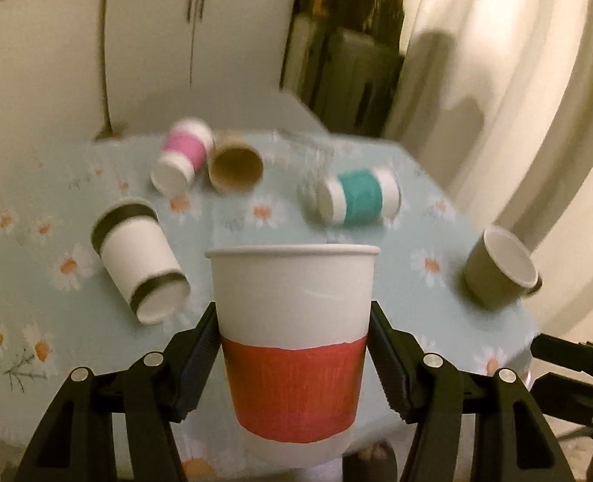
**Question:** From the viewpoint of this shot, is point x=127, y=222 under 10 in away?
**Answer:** yes

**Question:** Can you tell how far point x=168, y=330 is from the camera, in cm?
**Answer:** Maybe 20.6 cm.

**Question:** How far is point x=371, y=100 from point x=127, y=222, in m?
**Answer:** They're about 1.118 m apart.

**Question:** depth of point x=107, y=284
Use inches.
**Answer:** Estimated at 8.6 in.

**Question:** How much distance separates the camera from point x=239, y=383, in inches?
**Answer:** I'd say 3.5 in.

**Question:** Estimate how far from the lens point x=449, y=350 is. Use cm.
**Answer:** Approximately 23.4 cm.

